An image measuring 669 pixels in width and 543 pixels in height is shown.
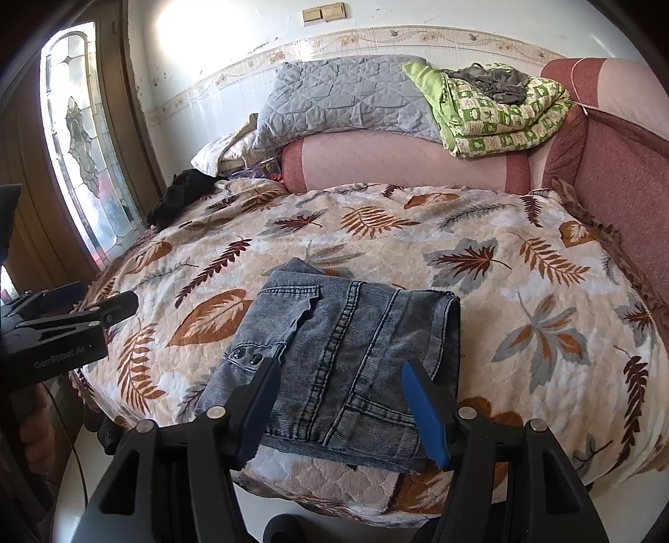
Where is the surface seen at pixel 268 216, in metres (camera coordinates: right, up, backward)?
(-0.187, 0.202, -0.636)

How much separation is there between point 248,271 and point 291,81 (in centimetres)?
73.0

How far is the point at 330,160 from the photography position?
2.338ft

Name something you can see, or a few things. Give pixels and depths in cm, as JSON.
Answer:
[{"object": "green patterned quilt", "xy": [501, 112], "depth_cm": 42.5}, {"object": "pink headboard", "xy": [397, 166], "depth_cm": 66.9}, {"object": "jeans", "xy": [338, 368], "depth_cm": 22.2}]

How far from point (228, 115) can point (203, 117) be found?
6.38 inches

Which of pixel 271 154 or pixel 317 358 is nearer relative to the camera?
pixel 317 358

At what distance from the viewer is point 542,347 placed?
0.772 feet

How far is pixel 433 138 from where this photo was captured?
0.586m

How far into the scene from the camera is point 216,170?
0.785m

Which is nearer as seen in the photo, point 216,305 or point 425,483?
point 425,483

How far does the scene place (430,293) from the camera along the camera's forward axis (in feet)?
0.889

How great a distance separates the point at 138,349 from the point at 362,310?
37.3 centimetres

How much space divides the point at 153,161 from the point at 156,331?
1268 mm

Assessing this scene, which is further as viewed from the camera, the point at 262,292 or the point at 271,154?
the point at 271,154

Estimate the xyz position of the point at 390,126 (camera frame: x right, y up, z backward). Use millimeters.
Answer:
(147, 481, -614)

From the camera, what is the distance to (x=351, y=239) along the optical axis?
482 mm

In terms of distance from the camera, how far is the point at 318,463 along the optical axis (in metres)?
0.207

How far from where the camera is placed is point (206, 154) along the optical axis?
30.87 inches
